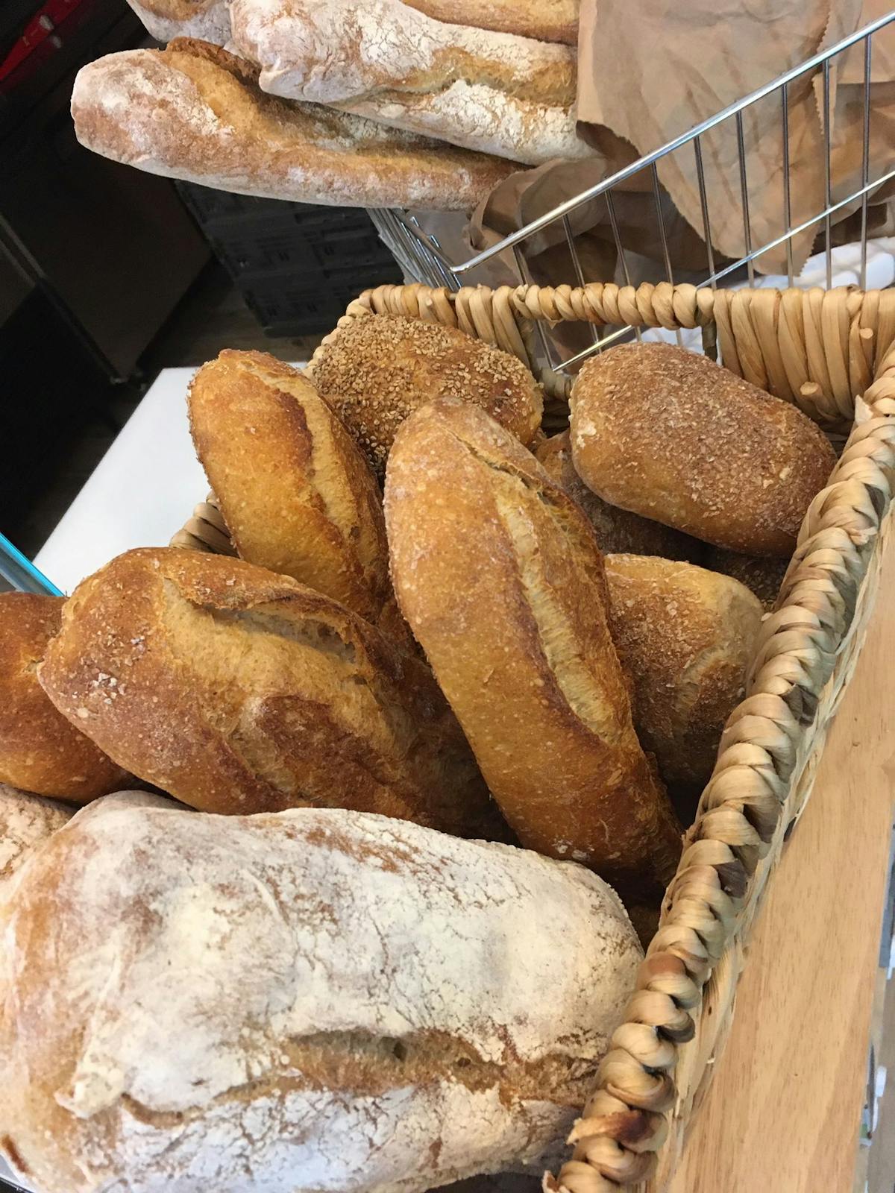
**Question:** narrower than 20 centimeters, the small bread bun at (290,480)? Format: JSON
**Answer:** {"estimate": true}

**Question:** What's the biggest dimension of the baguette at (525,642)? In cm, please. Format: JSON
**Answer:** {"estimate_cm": 24.4}

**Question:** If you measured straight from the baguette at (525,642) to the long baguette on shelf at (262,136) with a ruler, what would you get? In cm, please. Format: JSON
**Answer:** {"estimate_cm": 48.0}

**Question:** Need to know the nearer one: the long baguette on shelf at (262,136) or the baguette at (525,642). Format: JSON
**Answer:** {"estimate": "baguette"}

